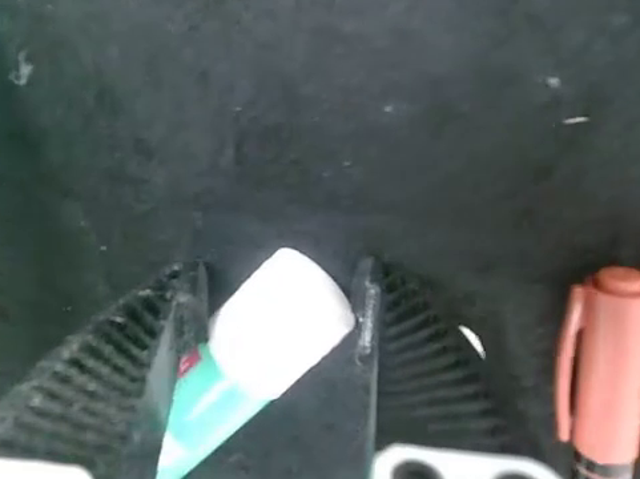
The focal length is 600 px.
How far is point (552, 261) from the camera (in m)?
0.121
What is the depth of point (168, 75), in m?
0.105
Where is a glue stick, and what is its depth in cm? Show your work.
Pixel: (288, 314)
Opposite edges: (199, 346), (261, 408)
Size in pixels = sqrt((261 - 199)^2 + (408 - 346)^2) = 88 px
Actual size ≈ 2.0 cm
Depth = focal length * actual size / size in pixels = 600 * 2.0 / 88 = 13.6 cm
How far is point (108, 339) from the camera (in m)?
0.102
